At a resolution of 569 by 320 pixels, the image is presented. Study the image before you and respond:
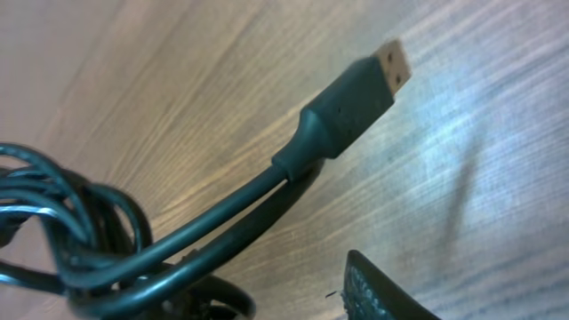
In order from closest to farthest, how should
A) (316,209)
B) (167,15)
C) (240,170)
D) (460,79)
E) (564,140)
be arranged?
(564,140), (460,79), (316,209), (240,170), (167,15)

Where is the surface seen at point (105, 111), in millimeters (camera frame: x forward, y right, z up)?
(484, -298, 79)

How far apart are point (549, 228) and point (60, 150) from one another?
0.746 m

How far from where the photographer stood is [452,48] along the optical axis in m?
0.187

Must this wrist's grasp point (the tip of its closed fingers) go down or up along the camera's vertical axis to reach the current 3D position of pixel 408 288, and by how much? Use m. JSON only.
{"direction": "down", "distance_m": 0.052}

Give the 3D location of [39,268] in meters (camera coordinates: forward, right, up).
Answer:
(0.602, -0.511, -0.231)

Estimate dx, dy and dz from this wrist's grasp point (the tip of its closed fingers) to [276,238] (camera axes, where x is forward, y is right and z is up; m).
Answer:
(0.161, -0.005, -0.036)

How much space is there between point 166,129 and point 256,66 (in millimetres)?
158

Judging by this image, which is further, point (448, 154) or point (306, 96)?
point (306, 96)

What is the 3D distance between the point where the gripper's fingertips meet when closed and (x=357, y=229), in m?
0.133

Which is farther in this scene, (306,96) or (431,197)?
(306,96)

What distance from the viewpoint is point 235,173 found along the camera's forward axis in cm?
29.2

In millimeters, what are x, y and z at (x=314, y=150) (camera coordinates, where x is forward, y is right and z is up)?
(88, 10, 2)

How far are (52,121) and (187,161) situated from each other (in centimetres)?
51.5

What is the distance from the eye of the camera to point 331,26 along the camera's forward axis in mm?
243

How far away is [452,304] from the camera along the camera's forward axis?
0.175m

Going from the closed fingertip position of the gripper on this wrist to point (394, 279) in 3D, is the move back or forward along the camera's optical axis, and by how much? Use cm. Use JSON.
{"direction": "forward", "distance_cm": 10.1}

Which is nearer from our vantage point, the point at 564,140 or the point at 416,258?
the point at 564,140

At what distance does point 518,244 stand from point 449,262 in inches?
1.48

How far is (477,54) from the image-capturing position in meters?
0.179

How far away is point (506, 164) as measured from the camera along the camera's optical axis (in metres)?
0.166

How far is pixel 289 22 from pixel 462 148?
0.604 feet

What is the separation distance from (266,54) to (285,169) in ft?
0.732

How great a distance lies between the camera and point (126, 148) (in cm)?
42.9

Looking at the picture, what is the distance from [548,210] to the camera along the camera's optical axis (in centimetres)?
15.4

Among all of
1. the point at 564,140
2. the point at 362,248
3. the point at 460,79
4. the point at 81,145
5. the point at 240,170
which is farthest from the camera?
the point at 81,145

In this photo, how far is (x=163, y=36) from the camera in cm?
39.8
